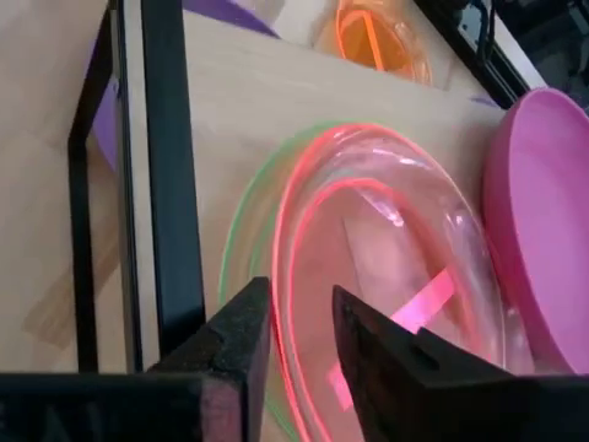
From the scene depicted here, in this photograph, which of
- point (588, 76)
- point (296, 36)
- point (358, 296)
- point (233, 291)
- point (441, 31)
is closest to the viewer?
point (233, 291)

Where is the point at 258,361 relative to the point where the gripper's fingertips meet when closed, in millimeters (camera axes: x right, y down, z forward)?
(-7, 7, -35)

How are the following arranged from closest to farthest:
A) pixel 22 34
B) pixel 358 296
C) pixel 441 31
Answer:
1. pixel 358 296
2. pixel 22 34
3. pixel 441 31

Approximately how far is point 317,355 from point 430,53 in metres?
0.51

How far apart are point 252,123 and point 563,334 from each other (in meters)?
0.24

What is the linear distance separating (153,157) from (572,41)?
125.31 inches

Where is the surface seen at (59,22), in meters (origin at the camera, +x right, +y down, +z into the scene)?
(-0.159, -0.134, 0.254)

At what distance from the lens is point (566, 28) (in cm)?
250.1

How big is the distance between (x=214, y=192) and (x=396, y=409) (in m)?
0.09

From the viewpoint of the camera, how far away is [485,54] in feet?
1.93

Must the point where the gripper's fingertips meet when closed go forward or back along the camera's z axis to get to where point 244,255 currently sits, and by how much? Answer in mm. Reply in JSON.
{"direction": "forward", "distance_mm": 24}

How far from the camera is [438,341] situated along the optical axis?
7.2cm

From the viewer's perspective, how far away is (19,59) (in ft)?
0.77

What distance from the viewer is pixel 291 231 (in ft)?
0.46

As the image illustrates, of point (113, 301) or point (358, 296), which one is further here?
point (113, 301)

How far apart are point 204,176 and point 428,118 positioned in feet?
0.49

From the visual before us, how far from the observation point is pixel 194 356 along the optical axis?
6.2 cm

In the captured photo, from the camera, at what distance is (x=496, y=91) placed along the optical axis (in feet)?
2.02

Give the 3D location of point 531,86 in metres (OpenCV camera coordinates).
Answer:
(0.406, -0.231, 0.723)

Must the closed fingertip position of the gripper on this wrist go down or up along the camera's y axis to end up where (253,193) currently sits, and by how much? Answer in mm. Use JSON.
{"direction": "up", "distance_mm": 29}

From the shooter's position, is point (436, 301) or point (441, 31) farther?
point (441, 31)

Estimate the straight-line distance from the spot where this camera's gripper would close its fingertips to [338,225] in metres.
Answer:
0.06

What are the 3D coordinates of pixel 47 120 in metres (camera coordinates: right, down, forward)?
(-0.156, -0.063, 0.236)

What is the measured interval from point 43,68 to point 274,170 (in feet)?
0.64

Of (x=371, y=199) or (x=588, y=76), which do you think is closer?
(x=371, y=199)

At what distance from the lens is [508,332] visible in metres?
0.21

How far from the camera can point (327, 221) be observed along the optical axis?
0.535 feet
